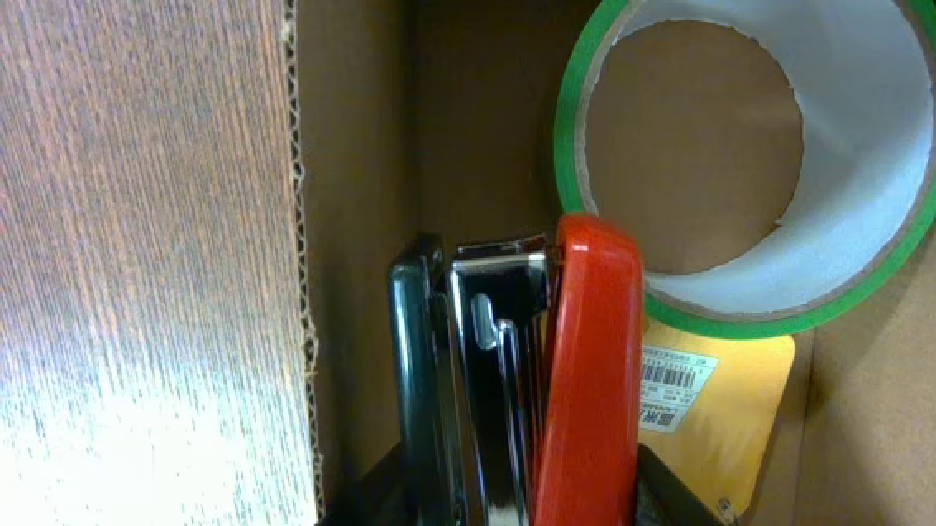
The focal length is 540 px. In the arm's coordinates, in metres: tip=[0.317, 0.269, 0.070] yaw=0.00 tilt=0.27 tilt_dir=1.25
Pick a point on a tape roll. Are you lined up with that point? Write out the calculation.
Tape roll: pixel (850, 30)
Going straight down, the gripper lands at: (523, 466)
Gap right in the picture ~ 0.081 m
Gap up in the picture ~ 0.085 m
Picture right, in the arm's axes = (cos(yaw), sin(yaw)) = (cos(0.00), sin(0.00)) = (1.000, 0.000)
Picture up, in the arm's axes = (-sin(yaw), cos(yaw)) = (0.000, 1.000)
Move = gap right * picture right + gap up * picture up = 0.081 * (1.000, 0.000) + 0.085 * (0.000, 1.000) = (0.081, 0.085) m
Target = tip + move = (0.317, 0.269) + (0.081, 0.085) = (0.398, 0.354) m
Length of the move = sqrt(0.081**2 + 0.085**2) = 0.117 m
Lined up (within 0.02 m)? 0.117 >= 0.02, so no
